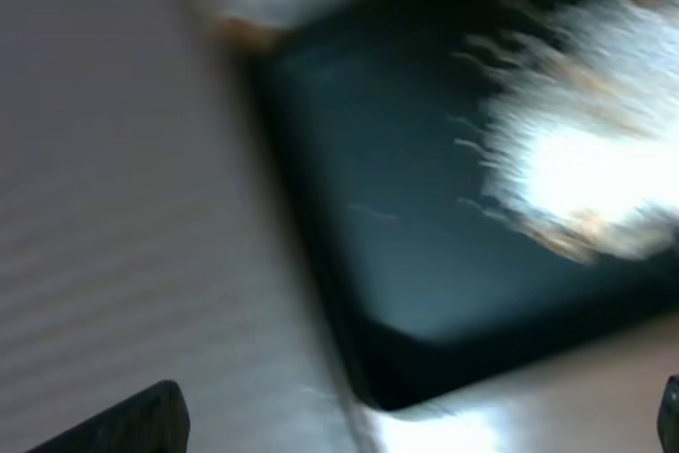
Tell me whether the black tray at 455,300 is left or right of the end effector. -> right
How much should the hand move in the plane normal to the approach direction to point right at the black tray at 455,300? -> right 0.021 m; down 0.057 m
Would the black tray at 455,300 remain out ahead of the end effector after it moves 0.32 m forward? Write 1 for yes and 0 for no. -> 0
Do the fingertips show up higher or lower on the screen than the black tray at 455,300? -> lower
